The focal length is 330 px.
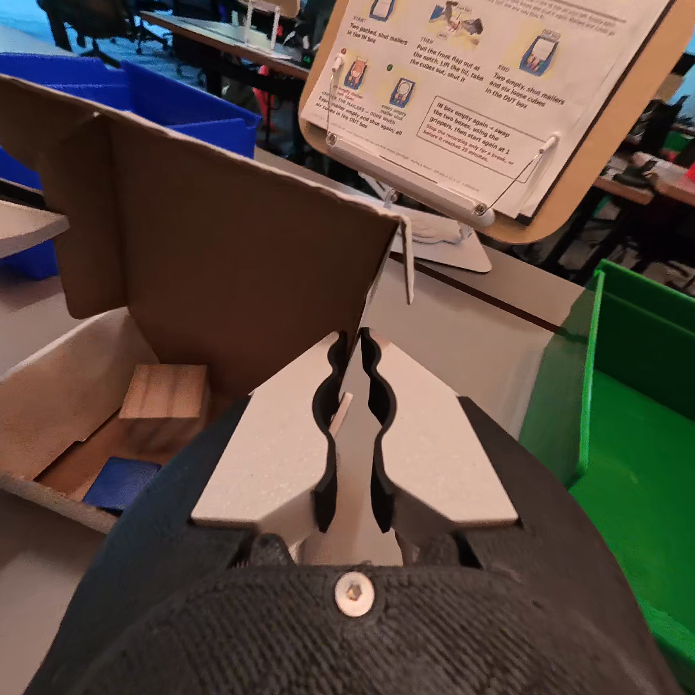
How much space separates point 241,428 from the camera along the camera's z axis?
0.083 m

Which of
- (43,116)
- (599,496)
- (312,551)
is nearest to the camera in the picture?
(43,116)

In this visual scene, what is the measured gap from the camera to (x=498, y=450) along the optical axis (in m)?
0.076

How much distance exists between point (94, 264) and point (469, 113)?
36.5 cm

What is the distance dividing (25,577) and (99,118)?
0.204 metres

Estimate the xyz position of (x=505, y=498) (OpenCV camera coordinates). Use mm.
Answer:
(32, 31, 65)

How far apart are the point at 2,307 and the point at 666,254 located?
8.028 feet

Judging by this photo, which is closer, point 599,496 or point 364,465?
point 364,465

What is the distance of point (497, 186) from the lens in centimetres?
34.5

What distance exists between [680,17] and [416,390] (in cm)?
43.0

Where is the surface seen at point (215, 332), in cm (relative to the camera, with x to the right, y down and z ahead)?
(-7.6, -0.8, 19.7)

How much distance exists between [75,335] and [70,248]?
0.053 meters

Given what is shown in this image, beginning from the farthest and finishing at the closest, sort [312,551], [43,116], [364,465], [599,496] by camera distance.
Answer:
1. [599,496]
2. [364,465]
3. [312,551]
4. [43,116]

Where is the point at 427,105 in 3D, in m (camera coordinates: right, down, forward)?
(0.086, -0.255, 0.363)

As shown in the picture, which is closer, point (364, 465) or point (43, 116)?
point (43, 116)

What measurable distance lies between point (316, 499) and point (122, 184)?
0.560 feet

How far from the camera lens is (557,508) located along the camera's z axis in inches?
2.49

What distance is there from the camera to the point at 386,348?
116mm

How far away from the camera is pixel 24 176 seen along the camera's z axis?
239 millimetres

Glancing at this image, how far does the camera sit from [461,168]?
1.168ft

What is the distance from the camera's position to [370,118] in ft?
1.272

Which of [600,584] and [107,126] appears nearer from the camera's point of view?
[600,584]

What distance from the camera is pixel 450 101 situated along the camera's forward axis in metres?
0.354
